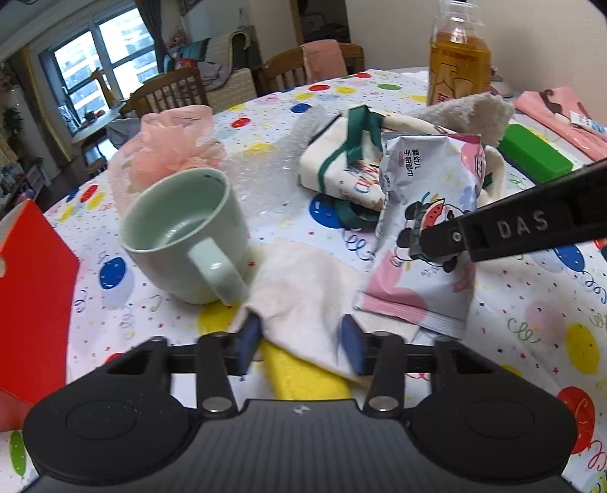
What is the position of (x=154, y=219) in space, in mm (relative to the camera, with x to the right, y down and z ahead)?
(-115, -26, 202)

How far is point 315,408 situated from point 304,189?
243 mm

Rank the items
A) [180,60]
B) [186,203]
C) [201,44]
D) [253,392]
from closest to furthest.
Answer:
[253,392] → [186,203] → [201,44] → [180,60]

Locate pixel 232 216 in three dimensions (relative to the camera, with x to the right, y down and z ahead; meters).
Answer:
(-0.043, -0.023, 0.174)

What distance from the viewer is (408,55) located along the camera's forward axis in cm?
74.8

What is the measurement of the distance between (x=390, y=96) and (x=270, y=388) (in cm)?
49.1

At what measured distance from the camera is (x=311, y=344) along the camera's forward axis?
14.2cm

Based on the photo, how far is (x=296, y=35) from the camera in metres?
1.631

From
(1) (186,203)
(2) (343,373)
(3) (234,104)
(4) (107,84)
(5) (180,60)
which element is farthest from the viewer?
(4) (107,84)

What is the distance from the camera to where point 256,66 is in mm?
1657

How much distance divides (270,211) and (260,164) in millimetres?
85

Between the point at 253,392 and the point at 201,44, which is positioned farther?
the point at 201,44

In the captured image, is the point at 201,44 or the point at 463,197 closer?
the point at 463,197

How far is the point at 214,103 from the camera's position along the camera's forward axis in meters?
1.560

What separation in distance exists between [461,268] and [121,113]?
3511mm

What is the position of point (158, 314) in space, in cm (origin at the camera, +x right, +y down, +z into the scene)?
(-11.7, 5.0, 20.8)

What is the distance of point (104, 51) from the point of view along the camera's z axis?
9.112 ft

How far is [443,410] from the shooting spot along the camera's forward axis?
0.051 metres

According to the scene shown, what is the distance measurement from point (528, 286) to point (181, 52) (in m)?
4.292

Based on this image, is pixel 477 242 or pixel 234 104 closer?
pixel 477 242

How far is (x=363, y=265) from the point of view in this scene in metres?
0.207

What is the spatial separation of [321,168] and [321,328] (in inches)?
5.50

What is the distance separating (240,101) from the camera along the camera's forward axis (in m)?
1.655
